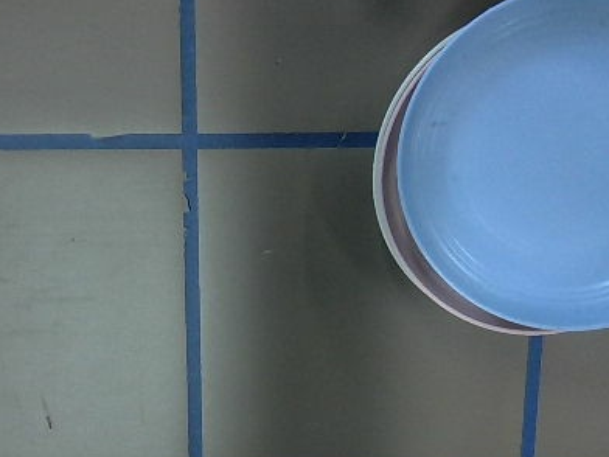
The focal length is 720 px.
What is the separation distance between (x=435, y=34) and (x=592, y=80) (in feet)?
0.33

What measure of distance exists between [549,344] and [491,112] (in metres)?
0.18

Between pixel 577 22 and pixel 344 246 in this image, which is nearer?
pixel 577 22

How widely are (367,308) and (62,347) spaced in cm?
21.3

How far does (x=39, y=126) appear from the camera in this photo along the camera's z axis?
46.1 cm

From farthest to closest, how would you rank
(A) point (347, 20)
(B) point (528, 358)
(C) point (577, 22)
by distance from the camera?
(B) point (528, 358)
(A) point (347, 20)
(C) point (577, 22)

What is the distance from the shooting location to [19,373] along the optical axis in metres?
0.48

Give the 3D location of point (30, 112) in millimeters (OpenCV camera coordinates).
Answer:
(-177, -75, 459)

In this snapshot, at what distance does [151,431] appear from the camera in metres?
0.50

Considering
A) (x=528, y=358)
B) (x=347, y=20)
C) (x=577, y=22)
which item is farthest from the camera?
(x=528, y=358)

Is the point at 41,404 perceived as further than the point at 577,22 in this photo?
Yes

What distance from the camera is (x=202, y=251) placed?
48.5cm

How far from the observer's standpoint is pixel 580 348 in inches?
20.59

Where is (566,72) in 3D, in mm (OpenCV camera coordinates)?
(154, -92, 445)

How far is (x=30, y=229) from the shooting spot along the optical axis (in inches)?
18.49

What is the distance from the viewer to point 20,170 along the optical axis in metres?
0.46

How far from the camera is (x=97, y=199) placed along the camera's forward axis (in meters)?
0.47

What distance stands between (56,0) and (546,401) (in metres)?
0.43

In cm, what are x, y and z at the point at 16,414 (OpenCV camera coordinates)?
(-20.3, 13.0, 48.7)

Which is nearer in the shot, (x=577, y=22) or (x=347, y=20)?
(x=577, y=22)

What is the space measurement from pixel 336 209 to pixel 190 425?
0.18m

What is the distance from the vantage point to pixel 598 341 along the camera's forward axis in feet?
1.72

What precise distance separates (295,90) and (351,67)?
3.9cm
